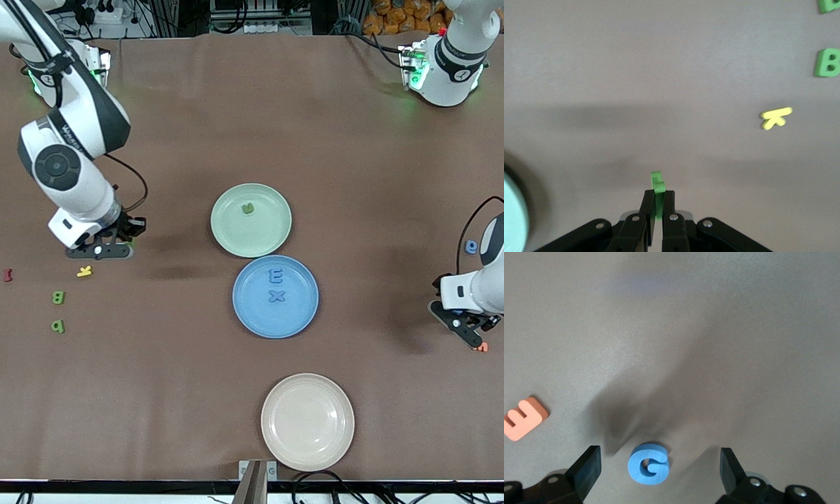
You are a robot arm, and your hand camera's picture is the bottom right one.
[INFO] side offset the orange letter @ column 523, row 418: Left: 9.7 cm
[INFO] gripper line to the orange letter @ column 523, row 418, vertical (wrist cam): Up: 3.7 cm
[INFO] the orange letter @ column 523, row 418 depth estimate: 14.4 cm
